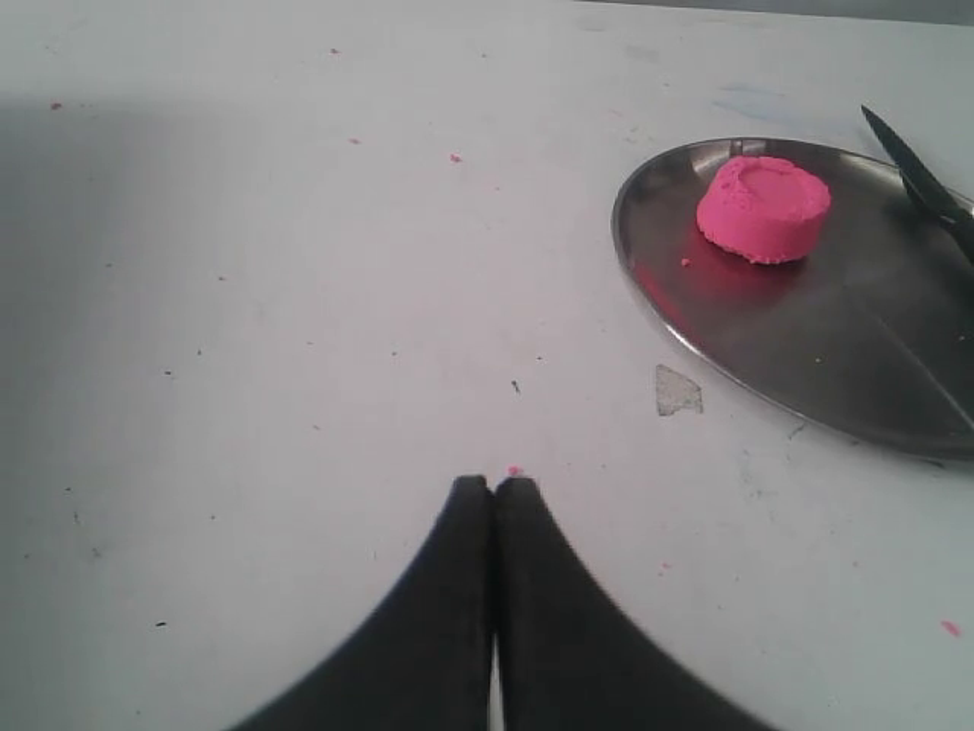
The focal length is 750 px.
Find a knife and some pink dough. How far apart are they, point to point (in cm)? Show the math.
Knife: pixel (935, 201), depth ≈ 47.1 cm
Pink dough: pixel (763, 209), depth ≈ 39.8 cm
Gap across the image ≈ 13.4 cm
Depth gap = 47.1 - 39.8 = 7.3 cm
Total distance = √(gap across the image² + depth gap²) = √(13.4² + 7.3²) = 15.3 cm
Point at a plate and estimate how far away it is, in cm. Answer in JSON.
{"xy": [854, 335], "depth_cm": 37.7}
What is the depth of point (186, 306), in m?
0.33
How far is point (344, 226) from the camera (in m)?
0.39
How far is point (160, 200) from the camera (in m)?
0.39
